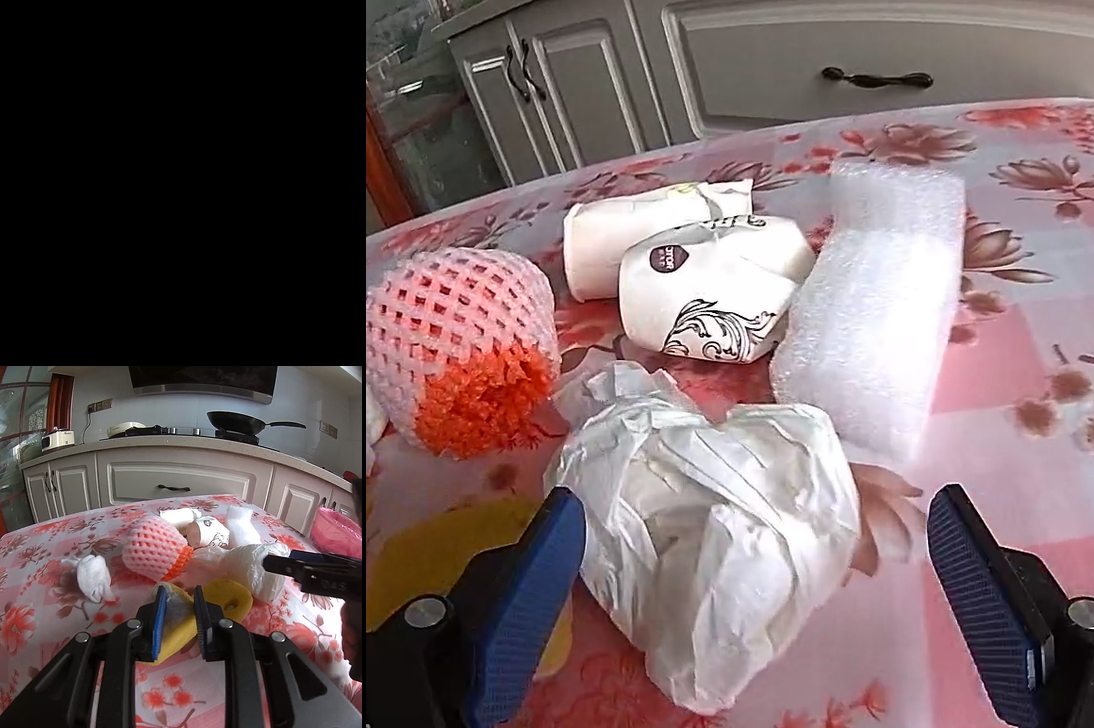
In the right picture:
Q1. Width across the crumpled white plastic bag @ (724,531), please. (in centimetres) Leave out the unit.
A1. 6.9

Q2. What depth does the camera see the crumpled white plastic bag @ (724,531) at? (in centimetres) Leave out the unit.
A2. 11.8

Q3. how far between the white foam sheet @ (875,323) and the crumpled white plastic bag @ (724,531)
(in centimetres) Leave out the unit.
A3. 9.4

